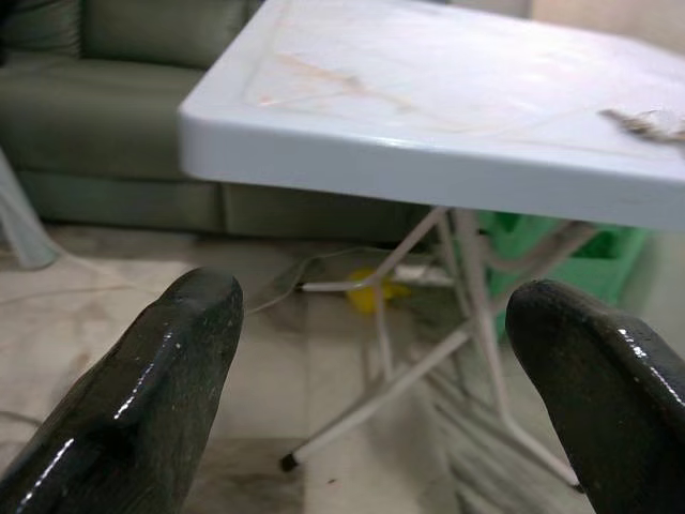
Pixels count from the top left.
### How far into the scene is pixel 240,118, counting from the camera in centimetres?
Approx. 26.5 centimeters

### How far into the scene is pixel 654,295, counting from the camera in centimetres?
Approx. 102.4 centimeters

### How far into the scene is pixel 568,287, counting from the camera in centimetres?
Approx. 8.9 centimeters

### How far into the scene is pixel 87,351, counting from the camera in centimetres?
Approx. 98.2 centimeters

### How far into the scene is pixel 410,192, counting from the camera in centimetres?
Approx. 29.5 centimeters

